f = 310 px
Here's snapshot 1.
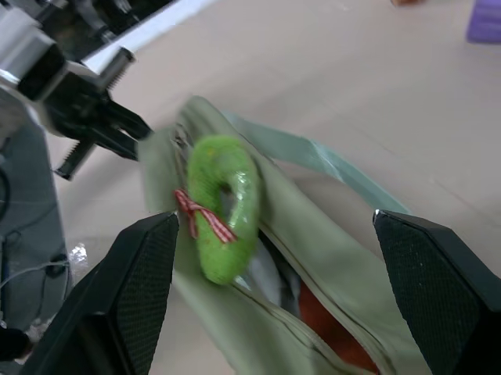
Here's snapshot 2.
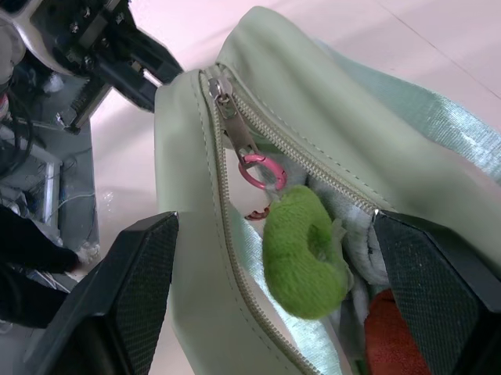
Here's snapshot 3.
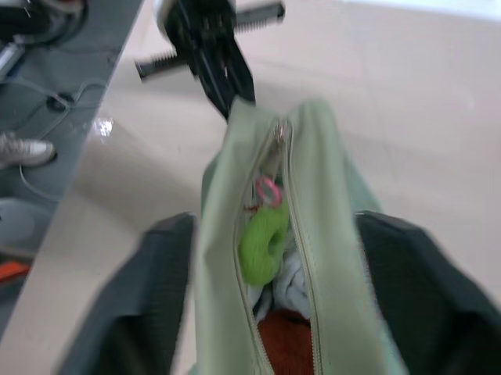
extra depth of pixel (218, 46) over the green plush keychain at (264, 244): 4.5 cm
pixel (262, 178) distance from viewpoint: 17.0 cm
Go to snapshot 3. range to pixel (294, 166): 16.8 cm
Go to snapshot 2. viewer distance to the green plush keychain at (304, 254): 10.2 cm
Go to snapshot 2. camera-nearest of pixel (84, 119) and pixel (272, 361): pixel (272, 361)
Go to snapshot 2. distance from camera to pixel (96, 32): 15.8 cm
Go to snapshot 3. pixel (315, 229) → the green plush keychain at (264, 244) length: 3.3 cm
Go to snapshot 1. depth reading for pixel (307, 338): 16.2 cm
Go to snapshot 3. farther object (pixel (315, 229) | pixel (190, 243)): pixel (315, 229)
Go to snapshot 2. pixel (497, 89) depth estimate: 24.0 cm
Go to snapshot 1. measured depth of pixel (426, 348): 7.3 cm
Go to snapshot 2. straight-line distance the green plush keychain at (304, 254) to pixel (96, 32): 15.3 cm
